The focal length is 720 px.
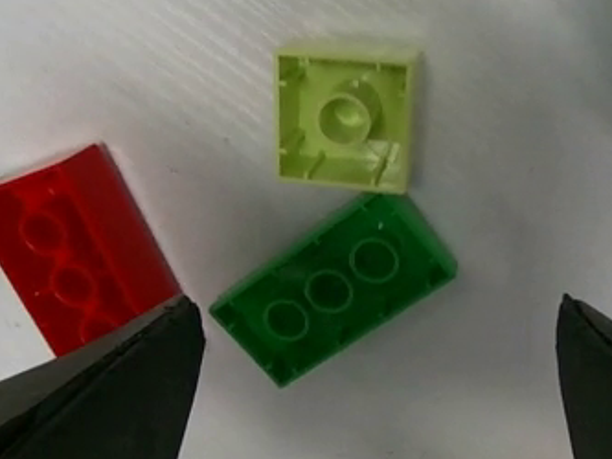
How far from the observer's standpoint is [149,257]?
210 millimetres

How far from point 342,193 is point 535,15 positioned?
68 millimetres

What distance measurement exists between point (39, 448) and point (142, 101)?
0.128m

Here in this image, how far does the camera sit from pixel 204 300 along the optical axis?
0.221 meters

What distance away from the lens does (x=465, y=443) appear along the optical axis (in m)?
0.220

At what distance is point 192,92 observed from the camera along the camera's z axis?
0.643 feet

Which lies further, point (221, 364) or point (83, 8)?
point (221, 364)

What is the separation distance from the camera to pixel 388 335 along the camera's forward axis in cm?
21.1

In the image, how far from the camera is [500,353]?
20.4cm

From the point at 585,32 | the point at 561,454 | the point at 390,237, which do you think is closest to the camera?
the point at 585,32

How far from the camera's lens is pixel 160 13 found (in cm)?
19.0

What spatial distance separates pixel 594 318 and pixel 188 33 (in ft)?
0.406

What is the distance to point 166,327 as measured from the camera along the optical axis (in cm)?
13.1

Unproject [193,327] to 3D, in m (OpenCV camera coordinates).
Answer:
(-0.022, 0.020, 0.149)

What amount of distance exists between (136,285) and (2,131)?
0.194 ft

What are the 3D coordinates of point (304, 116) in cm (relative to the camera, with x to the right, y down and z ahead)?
(0.0, -2.6, 17.0)

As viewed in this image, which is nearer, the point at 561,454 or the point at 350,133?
the point at 350,133

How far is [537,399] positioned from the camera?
20.7 cm

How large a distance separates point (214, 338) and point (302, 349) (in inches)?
1.25

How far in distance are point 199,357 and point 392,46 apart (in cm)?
8.6

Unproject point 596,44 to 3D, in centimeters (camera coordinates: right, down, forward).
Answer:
(7.0, -4.5, 16.5)

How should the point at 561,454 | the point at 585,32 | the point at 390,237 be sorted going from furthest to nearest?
the point at 561,454 > the point at 390,237 > the point at 585,32

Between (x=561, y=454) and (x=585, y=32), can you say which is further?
(x=561, y=454)
